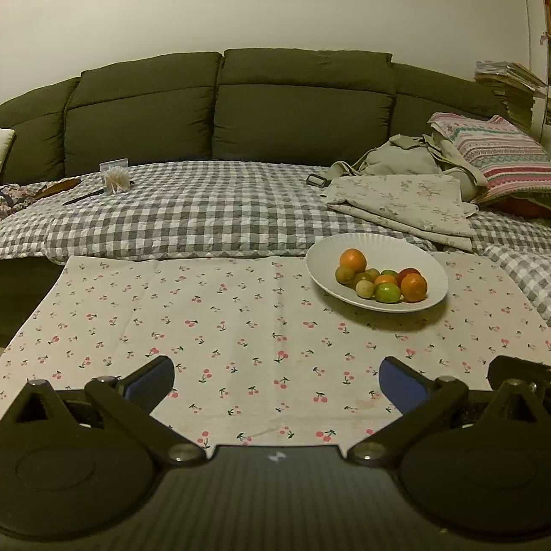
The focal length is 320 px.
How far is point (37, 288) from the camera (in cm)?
52.6
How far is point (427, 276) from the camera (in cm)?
44.0
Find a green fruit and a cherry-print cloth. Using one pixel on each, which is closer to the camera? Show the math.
Green fruit: pixel (387, 293), depth ~ 39.2 cm
Cherry-print cloth: pixel (276, 362), depth ~ 34.0 cm
Depths: 34.0 < 39.2
Closer to the camera: cherry-print cloth
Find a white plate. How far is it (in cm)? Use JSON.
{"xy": [385, 253], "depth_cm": 50.2}
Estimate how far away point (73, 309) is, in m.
0.401
